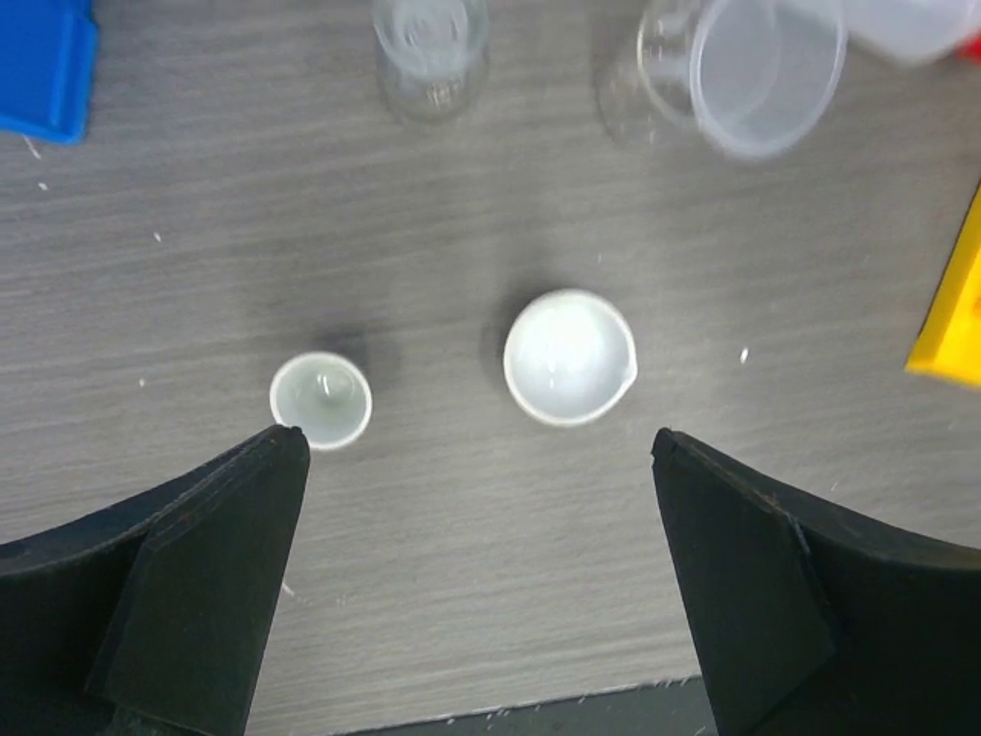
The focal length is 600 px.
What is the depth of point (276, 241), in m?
0.295
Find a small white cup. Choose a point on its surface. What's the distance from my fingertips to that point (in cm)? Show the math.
Where the fingertips would meet: at (478, 445), depth ~ 14.9 cm
Small white cup: at (318, 391), depth ~ 29.0 cm
Forward = object depth - fingertip depth = 29.0 - 14.9 = 14.1 cm
Right of the fingertips ~ -8.0 cm
Down from the fingertips ~ -0.8 cm
Straight-line distance = sqrt(forward**2 + right**2 + down**2) = sqrt(14.1**2 + (-8.0)**2 + (-0.8)**2) = 16.2 cm
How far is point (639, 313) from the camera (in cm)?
31.5
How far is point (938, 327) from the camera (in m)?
0.321
